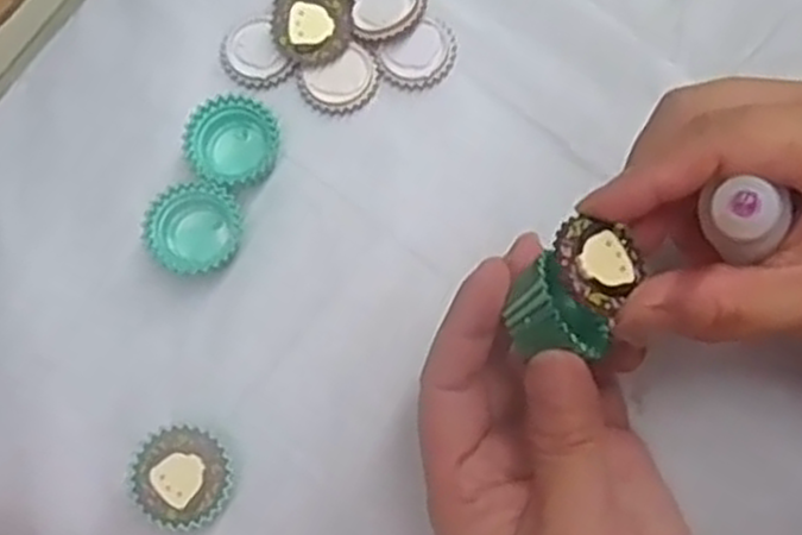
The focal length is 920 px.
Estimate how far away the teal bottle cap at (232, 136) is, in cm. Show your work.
Opposite edges: (182, 142), (281, 142)
Real size ≈ 3.5 cm
Size in pixels = 281 - 182 = 99 px
Distance = focal length * real size / size in pixels = 920 * 3.5 / 99 = 32.5 cm
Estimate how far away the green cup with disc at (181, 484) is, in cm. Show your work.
Opposite edges: (181, 425), (181, 531)
Real size ≈ 3.4 cm
Size in pixels = 531 - 425 = 106 px
Distance = focal length * real size / size in pixels = 920 * 3.4 / 106 = 29.5 cm
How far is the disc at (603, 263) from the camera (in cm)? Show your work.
Opposite edges: (558, 229), (637, 288)
Real size ≈ 2.7 cm
Size in pixels = sqrt((637 - 558)^2 + (288 - 229)^2) = 99 px
Distance = focal length * real size / size in pixels = 920 * 2.7 / 99 = 25.1 cm
